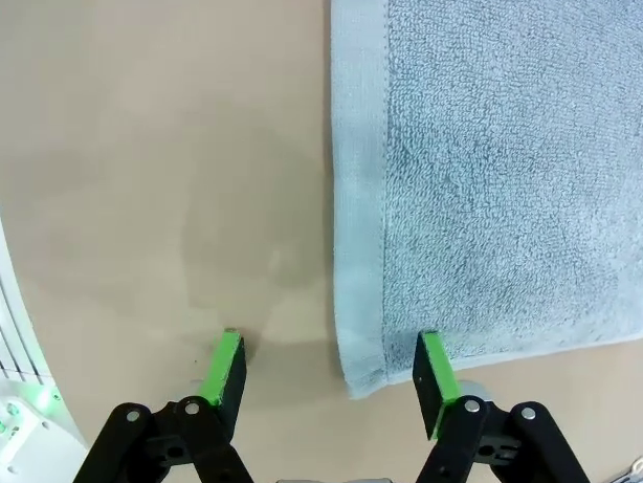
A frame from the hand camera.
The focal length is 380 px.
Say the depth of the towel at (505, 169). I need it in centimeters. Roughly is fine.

The towel at (505, 169) lies at roughly 13 cm from the camera.

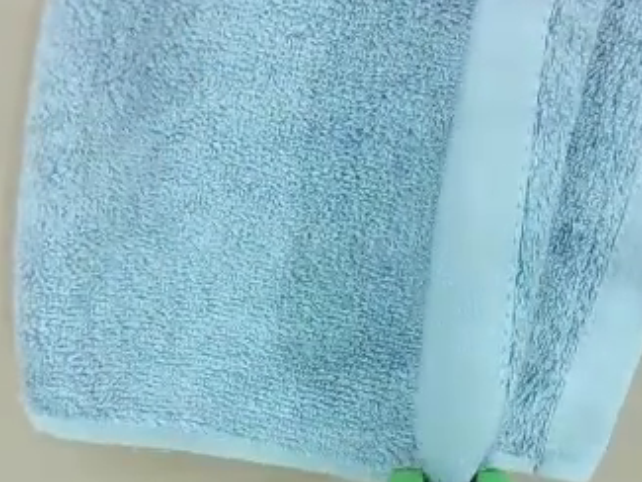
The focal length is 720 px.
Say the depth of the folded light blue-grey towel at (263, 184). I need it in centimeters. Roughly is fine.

The folded light blue-grey towel at (263, 184) lies at roughly 18 cm from the camera.

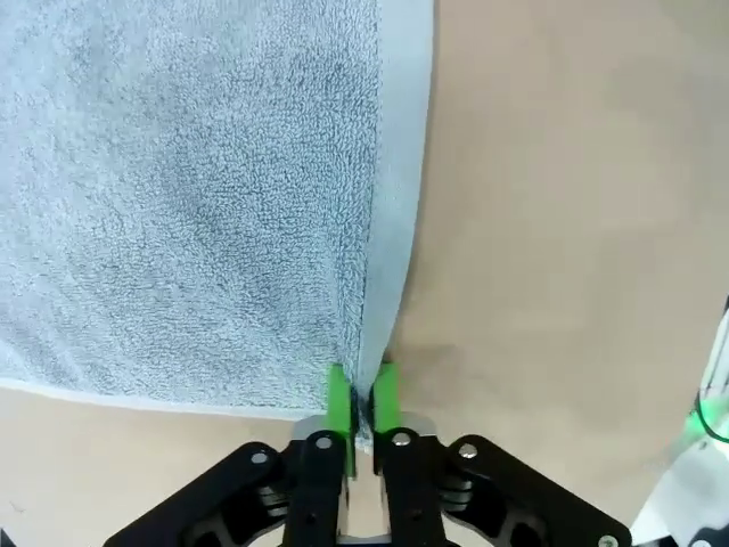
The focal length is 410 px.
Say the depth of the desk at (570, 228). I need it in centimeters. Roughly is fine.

The desk at (570, 228) lies at roughly 13 cm from the camera.

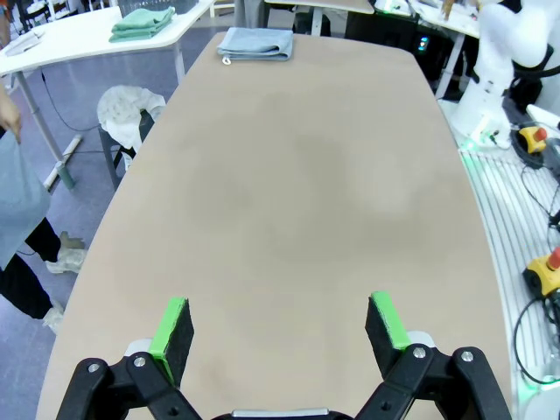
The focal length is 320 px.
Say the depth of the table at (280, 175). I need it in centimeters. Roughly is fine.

The table at (280, 175) lies at roughly 49 cm from the camera.

